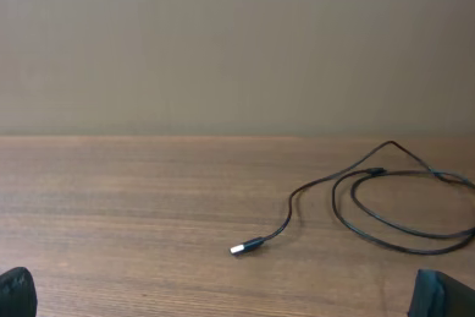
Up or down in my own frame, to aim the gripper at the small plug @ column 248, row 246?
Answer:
Down.
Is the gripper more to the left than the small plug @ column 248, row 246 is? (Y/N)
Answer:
Y.
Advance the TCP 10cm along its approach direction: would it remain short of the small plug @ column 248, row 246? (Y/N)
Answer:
Y.
